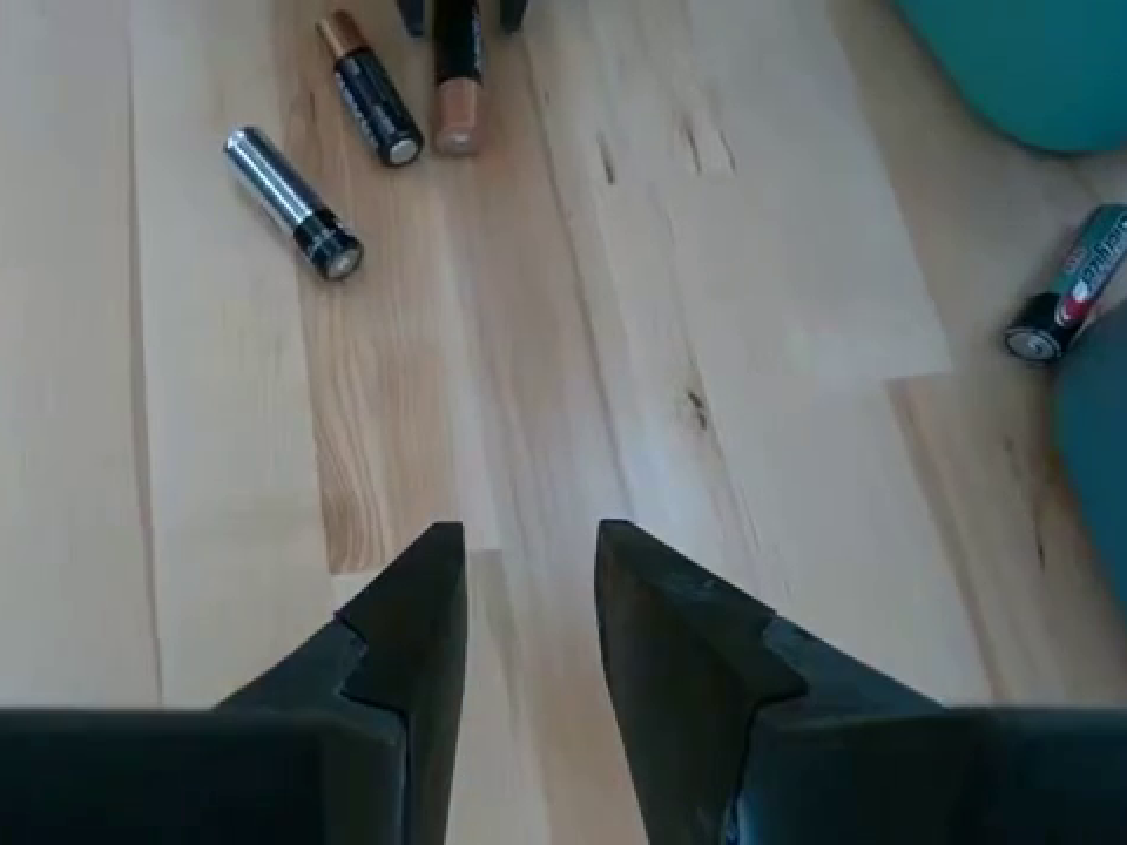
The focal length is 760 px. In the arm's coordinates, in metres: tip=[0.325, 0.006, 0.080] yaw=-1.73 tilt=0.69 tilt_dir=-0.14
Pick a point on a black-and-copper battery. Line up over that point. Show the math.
Black-and-copper battery: at (1045, 327)
Where the gripper would land: (502, 615)
Offset right in the picture ≈ 0.143 m
Offset up in the picture ≈ 0.073 m
Picture right, in the arm's axes = (cos(yaw), sin(yaw)) = (cos(-1.73), sin(-1.73)) = (-0.159, -0.987)
Picture up, in the arm's axes = (-sin(yaw), cos(yaw)) = (0.987, -0.159)
Move = offset right · picture right + offset up · picture up = 0.143 · (-0.159, -0.987) + 0.073 · (0.987, -0.159) = (0.049, -0.153) m
Target = tip + move = (0.325, 0.006) + (0.049, -0.153) = (0.374, -0.147) m
Length of the move = √(0.049² + (-0.153)²) = 0.161 m
Lined up before moving (within 0.02 m)? 0.161 ≥ 0.02, so no
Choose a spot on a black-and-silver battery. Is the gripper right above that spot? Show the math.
Black-and-silver battery: at (332, 247)
Where the gripper would land: (502, 615)
Offset right in the picture ≈ -0.044 m
Offset up in the picture ≈ 0.093 m
Picture right, in the arm's axes = (cos(yaw), sin(yaw)) = (cos(-1.73), sin(-1.73)) = (-0.159, -0.987)
Picture up, in the arm's axes = (-sin(yaw), cos(yaw)) = (0.987, -0.159)
Move = offset right · picture right + offset up · picture up = -0.044 · (-0.159, -0.987) + 0.093 · (0.987, -0.159) = (0.099, 0.029) m
Target = tip + move = (0.325, 0.006) + (0.099, 0.029) = (0.424, 0.035) m
Length of the move = √(0.099² + 0.029²) = 0.103 m
Lined up (within 0.02 m)? 0.103 ≥ 0.02, so no
